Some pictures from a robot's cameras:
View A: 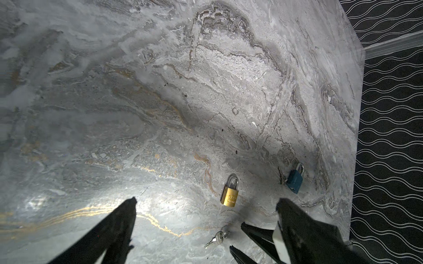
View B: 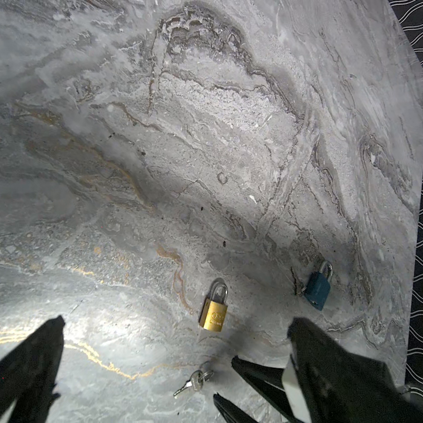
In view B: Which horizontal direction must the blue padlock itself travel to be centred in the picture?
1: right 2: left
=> 2
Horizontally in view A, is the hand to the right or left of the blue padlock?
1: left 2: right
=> 1
